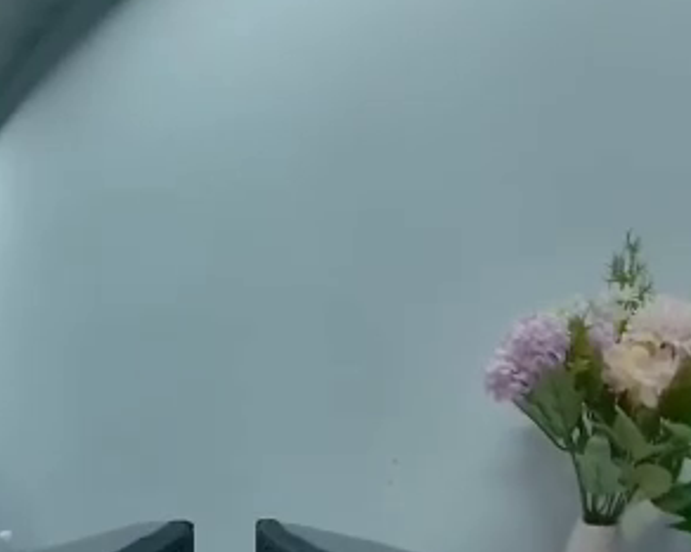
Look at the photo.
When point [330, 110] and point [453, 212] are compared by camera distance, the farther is point [330, 110].
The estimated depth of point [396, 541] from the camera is 0.396 metres.
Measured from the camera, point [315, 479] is 0.445 metres away.
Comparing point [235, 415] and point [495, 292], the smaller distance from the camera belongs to point [495, 292].
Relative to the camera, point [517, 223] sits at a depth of 0.449 metres.
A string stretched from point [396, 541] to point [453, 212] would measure 0.418 metres.
